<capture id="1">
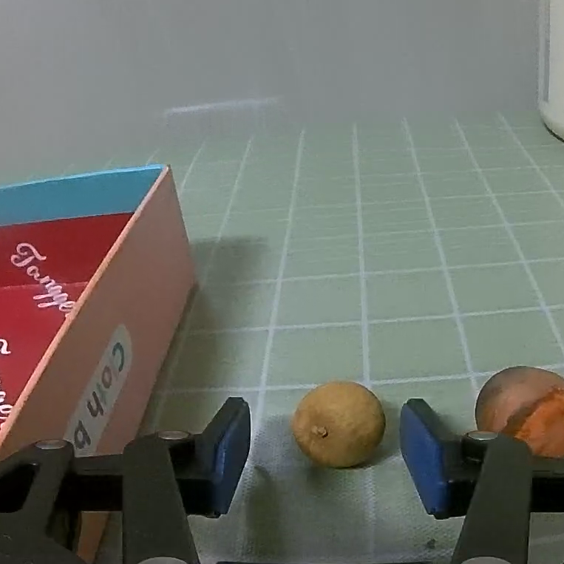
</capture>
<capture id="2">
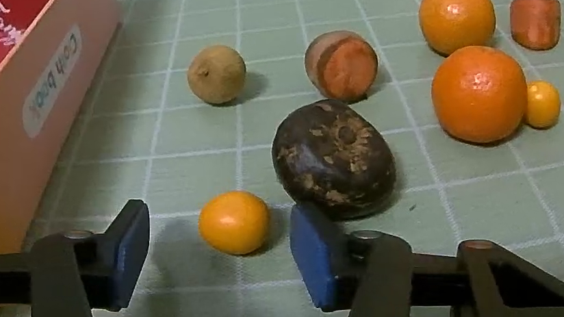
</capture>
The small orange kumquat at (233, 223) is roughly 23 mm across.
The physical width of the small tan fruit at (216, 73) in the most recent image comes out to 27 mm.
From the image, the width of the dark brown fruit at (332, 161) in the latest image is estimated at 46 mm.
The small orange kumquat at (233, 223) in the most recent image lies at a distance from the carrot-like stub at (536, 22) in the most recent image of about 195 mm.
